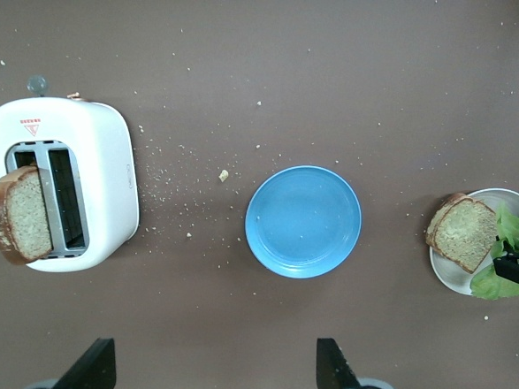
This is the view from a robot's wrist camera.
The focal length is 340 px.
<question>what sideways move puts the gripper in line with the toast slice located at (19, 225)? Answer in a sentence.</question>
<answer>Lining my fingers up with the toast slice located at (19, 225) takes a sideways move of 235 mm to the left.</answer>
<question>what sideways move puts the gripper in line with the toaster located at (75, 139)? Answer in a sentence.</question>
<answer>Lining my fingers up with the toaster takes a sideways move of 187 mm to the left.</answer>
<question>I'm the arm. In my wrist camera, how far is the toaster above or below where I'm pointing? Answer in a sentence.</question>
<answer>In the gripper's own frame, the toaster's up/down displacement from the approach line is 133 mm up.</answer>
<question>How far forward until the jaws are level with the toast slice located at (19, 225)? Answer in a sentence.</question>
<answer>Looking down the gripper's axis, the fingertips are behind the toast slice located at (19, 225) by 218 mm.</answer>
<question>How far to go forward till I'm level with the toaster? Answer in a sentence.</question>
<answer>Looking down the gripper's axis, the fingertips are behind the toaster by 258 mm.</answer>
